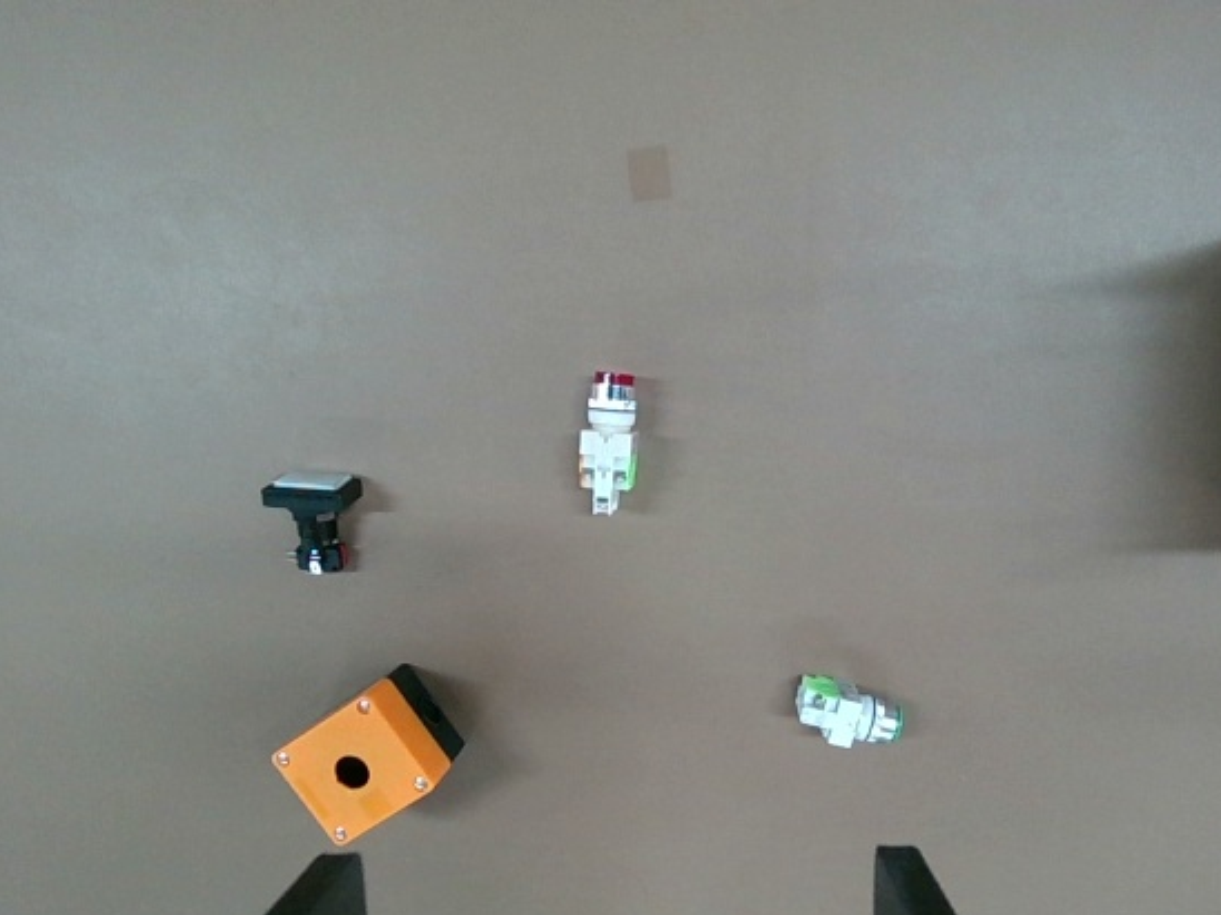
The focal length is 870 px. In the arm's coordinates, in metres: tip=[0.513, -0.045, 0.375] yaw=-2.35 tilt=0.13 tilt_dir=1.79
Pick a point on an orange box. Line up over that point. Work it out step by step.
Orange box: at (377, 755)
Spot straight below the gripper: (708, 519)
Error right in the picture ≈ -0.198 m
Error up in the picture ≈ -0.131 m
Picture right, in the arm's axes = (cos(yaw), sin(yaw)) = (cos(-2.35), sin(-2.35)) = (-0.703, -0.711)
Picture up, in the arm's axes = (-sin(yaw), cos(yaw)) = (0.711, -0.703)
Move = error right · picture right + error up · picture up = -0.198 · (-0.703, -0.711) + (-0.131) · (0.711, -0.703) = (0.046, 0.233) m
New position = tip + move = (0.513, -0.045) + (0.046, 0.233) = (0.559, 0.188) m
Length of the move = √(0.046² + 0.233²) = 0.237 m
Lined up before the move (within 0.02 m)? 0.237 ≥ 0.02, so no
